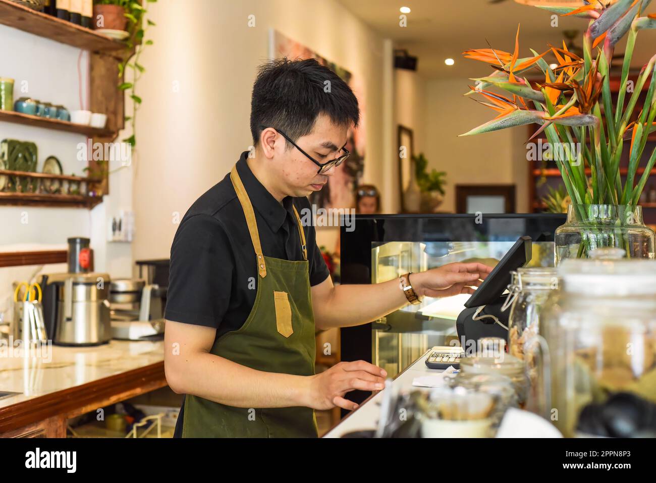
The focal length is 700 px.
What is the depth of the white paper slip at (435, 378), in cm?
117.7
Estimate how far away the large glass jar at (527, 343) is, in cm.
99.1
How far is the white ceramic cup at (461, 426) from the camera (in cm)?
74.6
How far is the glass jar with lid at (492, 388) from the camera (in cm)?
82.0
